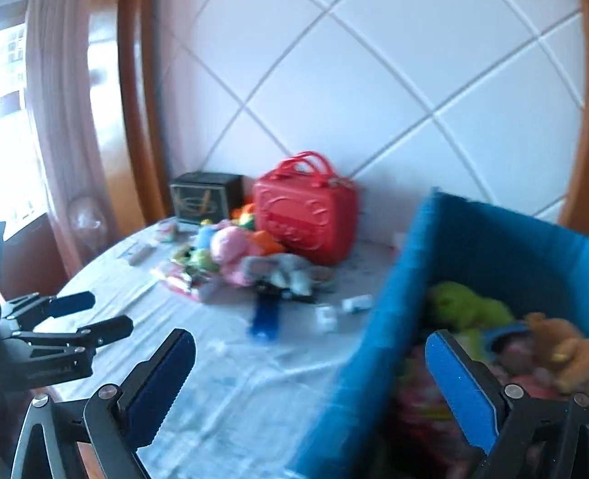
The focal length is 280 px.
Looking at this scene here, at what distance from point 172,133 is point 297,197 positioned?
2.384 feet

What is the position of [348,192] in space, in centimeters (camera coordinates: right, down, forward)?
(13.5, -11.9, 68.6)

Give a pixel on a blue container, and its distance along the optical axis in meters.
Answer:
(362, 370), 0.190 meters

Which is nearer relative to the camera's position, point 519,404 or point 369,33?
point 519,404

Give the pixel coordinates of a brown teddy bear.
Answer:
[562,343]

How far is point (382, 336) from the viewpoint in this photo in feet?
0.695

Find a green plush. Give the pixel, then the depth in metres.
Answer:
[466,306], 0.455 metres

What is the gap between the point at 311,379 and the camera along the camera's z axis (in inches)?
19.09

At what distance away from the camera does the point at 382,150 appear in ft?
2.450

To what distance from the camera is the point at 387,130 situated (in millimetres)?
715

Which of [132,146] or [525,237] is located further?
[132,146]

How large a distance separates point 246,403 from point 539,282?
0.646 meters

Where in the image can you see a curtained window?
(43, 120)

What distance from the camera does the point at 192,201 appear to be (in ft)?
3.282

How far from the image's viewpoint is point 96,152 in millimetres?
1428

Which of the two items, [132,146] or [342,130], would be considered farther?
[132,146]

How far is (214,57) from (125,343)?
3.058 feet

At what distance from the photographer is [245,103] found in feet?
2.830

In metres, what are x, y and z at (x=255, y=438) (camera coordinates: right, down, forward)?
(-0.071, 0.332, 0.383)

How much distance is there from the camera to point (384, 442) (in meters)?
0.270

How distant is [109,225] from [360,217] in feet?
5.047

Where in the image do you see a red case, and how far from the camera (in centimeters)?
(305,220), 72.5 centimeters
